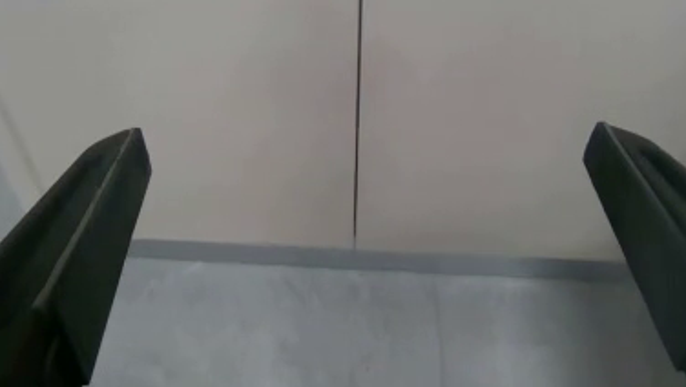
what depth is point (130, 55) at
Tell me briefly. The photo places point (130, 55) at a depth of 60.7cm.
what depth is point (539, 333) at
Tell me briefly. The photo places point (539, 333) at a depth of 86.4cm.
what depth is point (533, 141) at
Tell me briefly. The photo places point (533, 141) at a depth of 67.8cm.
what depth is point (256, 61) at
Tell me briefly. The photo places point (256, 61) at a depth of 60.8cm.
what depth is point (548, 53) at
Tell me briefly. The photo places point (548, 53) at a depth of 59.3cm.
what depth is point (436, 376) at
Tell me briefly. The photo places point (436, 376) at a depth of 82.2cm.
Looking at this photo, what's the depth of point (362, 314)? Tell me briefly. The depth of point (362, 314) is 88.5cm.
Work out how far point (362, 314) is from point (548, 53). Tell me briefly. The distance from point (362, 314) to point (548, 53) is 46.7cm.
